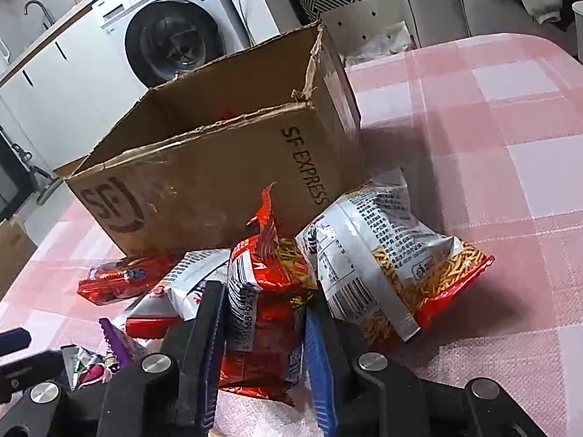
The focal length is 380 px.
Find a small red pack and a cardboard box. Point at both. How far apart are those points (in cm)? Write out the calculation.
Small red pack: pixel (269, 276), depth ≈ 10.2 cm
Cardboard box: pixel (178, 177), depth ≈ 26.0 cm
Gap in the image plane ≈ 7.2 cm
Depth gap = 26.0 - 10.2 = 15.8 cm
Total distance = √(gap in the image plane² + depth gap²) = √(7.2² + 15.8²) = 17.4 cm
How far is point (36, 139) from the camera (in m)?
2.71
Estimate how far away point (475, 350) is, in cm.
16.8
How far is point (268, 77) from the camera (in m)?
0.38
